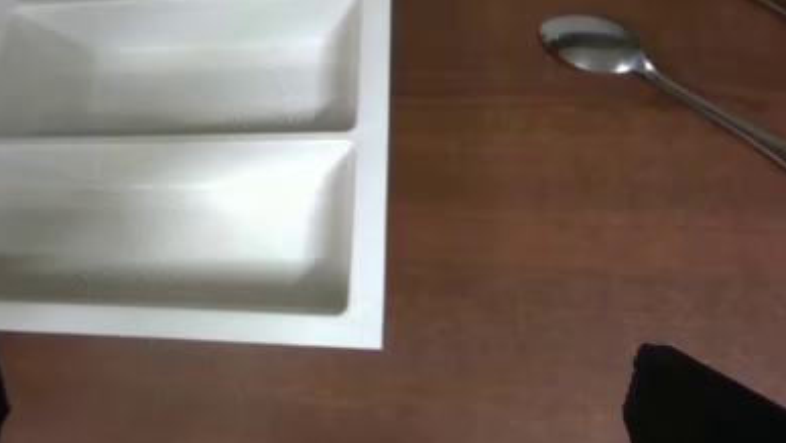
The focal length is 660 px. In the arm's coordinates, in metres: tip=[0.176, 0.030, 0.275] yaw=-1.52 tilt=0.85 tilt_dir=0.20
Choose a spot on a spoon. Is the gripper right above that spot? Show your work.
Spoon: pixel (592, 43)
Where the gripper would land: (397, 407)
Error right in the image: about 0.130 m
Error up in the image: about 0.211 m
Image right, in the arm's axes = (cos(yaw), sin(yaw)) = (cos(-1.52), sin(-1.52)) = (0.051, -0.999)
Image up, in the arm's axes = (-sin(yaw), cos(yaw)) = (0.999, 0.051)
Move = error right * image right + error up * image up = 0.130 * (0.051, -0.999) + 0.211 * (0.999, 0.051) = (0.217, -0.119) m
Goal = tip + move = (0.176, 0.030) + (0.217, -0.119) = (0.393, -0.089) m
Length of the move = sqrt(0.217^2 + (-0.119)^2) = 0.247 m
Lined up (within 0.02 m)? 0.247 >= 0.02, so no
